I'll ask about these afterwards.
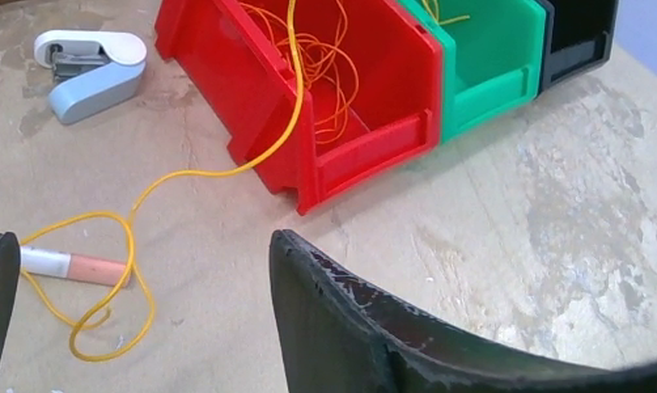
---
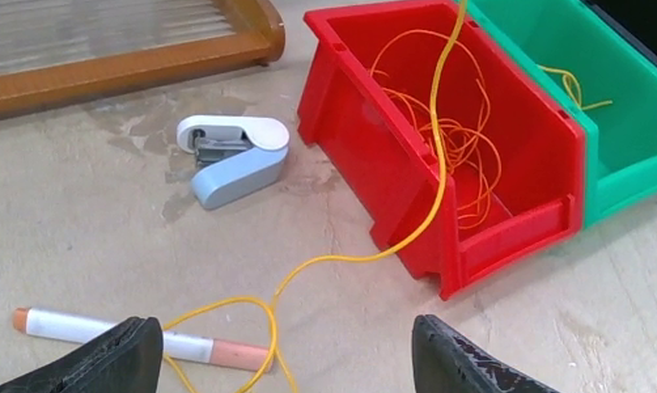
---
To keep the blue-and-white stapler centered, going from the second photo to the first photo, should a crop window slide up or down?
up
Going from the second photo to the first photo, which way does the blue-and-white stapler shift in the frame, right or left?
left
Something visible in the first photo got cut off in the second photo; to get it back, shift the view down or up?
down
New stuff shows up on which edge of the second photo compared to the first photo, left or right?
left
